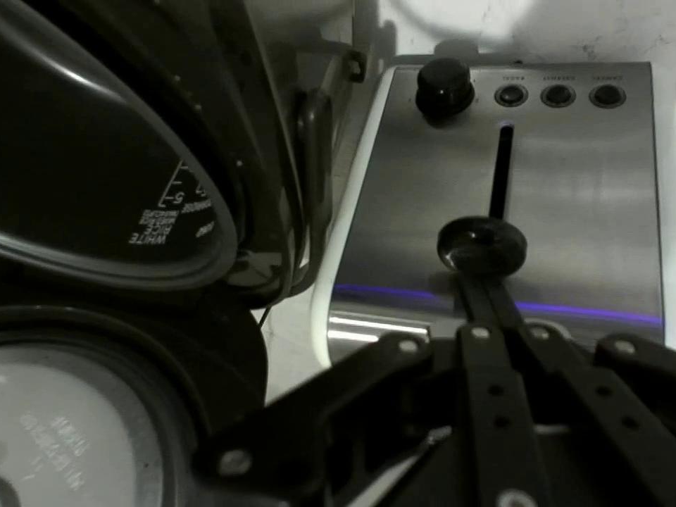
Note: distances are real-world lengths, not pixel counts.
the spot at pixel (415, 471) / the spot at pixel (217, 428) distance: 8in
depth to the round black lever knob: 7in
